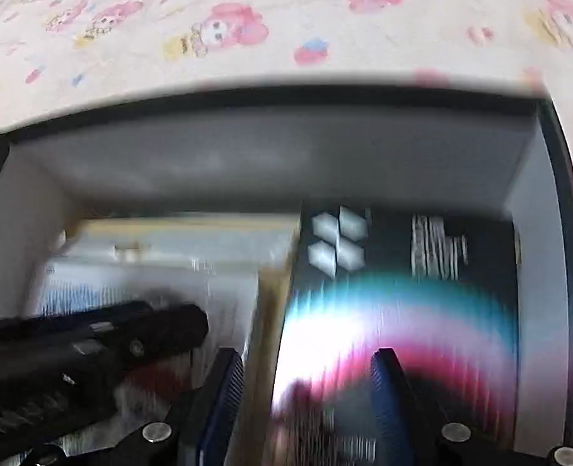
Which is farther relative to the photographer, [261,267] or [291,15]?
[291,15]

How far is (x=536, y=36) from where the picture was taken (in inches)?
9.38

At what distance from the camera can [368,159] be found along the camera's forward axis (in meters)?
0.167

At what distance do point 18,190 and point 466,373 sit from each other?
0.273 m

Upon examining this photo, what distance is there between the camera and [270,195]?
0.208 m

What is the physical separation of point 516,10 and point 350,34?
0.154 metres

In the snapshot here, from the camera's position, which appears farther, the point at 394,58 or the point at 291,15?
the point at 291,15

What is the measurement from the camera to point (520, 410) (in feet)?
0.394

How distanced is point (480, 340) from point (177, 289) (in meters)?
0.142

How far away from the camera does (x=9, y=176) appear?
20.3 centimetres

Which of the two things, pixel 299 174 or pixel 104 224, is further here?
pixel 104 224

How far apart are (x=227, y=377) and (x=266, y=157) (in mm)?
108

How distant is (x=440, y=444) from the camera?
0.071m

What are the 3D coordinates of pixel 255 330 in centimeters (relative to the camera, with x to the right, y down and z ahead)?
(-1.4, 4.3, 16.9)

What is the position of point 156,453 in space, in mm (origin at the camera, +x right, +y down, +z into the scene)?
(-28, 46, 70)

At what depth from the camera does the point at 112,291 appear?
0.649 ft

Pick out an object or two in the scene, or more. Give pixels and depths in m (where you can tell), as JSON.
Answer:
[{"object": "black open box", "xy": [572, 230], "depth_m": 0.096}, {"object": "clear cartoon-print packet", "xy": [159, 268]}]

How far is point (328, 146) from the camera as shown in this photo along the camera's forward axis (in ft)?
0.542
